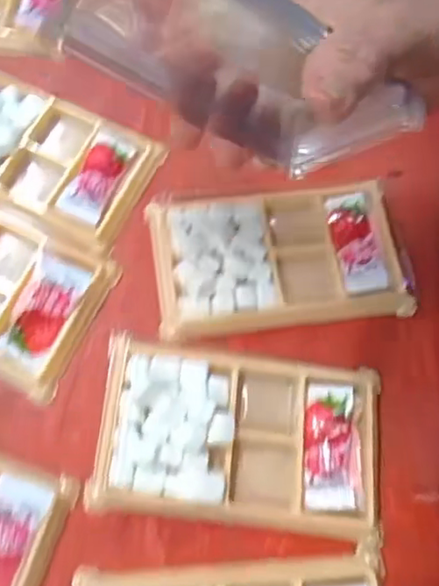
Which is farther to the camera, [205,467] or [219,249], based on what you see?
[219,249]

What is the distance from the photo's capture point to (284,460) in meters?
0.311

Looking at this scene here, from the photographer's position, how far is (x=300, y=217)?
346 millimetres

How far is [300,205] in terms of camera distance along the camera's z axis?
1.145ft

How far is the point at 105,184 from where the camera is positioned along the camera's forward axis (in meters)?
0.336

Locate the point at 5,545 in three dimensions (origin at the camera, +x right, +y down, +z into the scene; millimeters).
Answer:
(-94, 107, 274)

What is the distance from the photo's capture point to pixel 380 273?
1.098ft

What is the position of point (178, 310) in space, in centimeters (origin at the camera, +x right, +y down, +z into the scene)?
(-2.3, 0.7, 32.2)

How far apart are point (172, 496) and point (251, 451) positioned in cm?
4.5

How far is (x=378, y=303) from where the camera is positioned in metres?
0.339

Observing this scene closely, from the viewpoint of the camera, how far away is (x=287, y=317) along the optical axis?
13.08 inches

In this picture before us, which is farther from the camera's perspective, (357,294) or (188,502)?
(357,294)

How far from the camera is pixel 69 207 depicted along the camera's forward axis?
0.327m

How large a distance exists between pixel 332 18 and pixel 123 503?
229mm

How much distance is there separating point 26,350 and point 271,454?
132 mm

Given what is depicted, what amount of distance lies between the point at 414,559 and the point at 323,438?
70mm

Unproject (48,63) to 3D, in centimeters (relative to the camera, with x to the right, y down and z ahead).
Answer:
(-11.7, -15.7, 38.6)

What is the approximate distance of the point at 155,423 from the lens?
0.302m

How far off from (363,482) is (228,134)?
178 millimetres

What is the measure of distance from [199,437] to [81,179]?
151 millimetres
